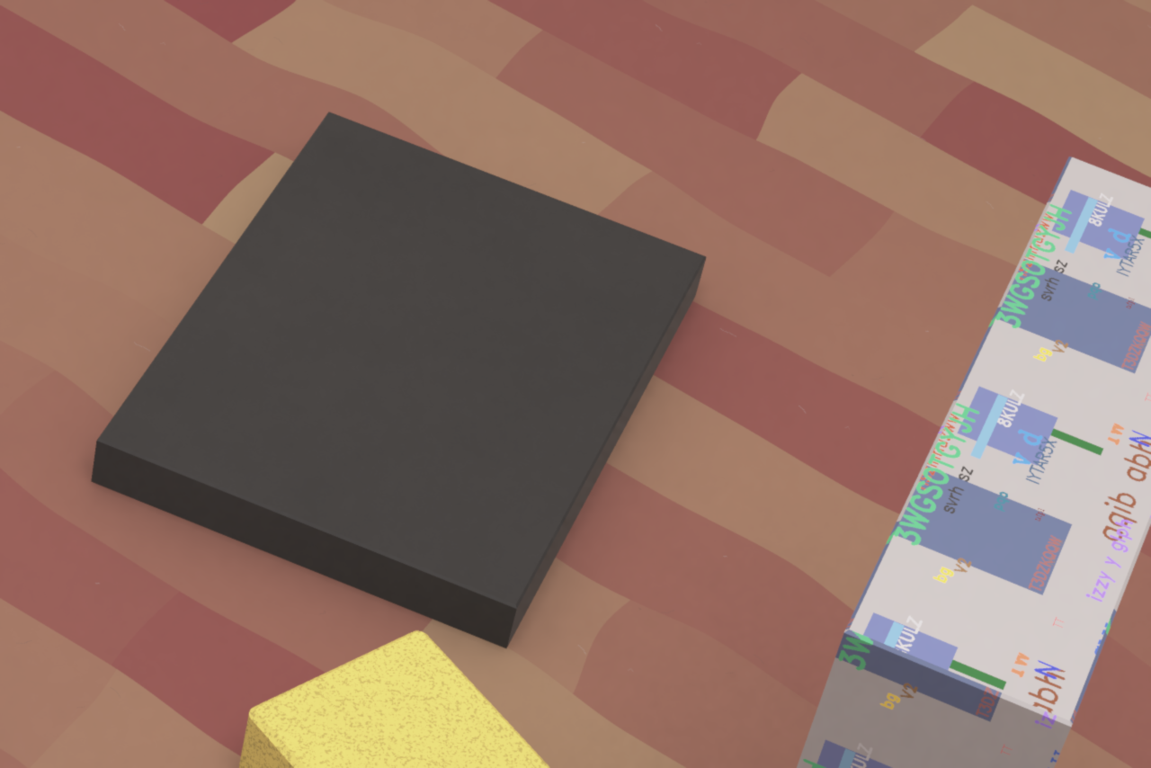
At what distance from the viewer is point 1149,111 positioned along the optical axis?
4.808 feet

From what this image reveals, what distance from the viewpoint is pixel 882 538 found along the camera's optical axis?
1.259 m

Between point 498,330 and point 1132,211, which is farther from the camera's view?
point 498,330

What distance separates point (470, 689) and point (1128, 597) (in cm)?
26.3

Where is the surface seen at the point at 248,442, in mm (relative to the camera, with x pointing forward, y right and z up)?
(1206, -109, -19)

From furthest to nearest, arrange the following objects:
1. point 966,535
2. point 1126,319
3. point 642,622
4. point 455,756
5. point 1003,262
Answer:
point 1003,262 > point 642,622 > point 455,756 > point 1126,319 > point 966,535

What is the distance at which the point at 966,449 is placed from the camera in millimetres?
865

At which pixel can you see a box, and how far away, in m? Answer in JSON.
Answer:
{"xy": [404, 378], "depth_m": 1.242}

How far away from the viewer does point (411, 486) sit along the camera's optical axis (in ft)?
3.952

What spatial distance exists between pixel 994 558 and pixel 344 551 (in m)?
0.387

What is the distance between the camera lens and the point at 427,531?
1.191m

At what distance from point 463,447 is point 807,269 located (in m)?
0.193

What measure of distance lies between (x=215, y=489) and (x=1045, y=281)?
367 mm

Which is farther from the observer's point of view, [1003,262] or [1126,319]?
[1003,262]

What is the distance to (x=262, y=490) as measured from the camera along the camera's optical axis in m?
1.191

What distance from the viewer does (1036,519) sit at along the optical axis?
2.794ft

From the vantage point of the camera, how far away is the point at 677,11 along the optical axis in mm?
1455

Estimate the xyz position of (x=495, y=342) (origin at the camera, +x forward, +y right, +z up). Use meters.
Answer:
(1.263, -0.028, 0.015)
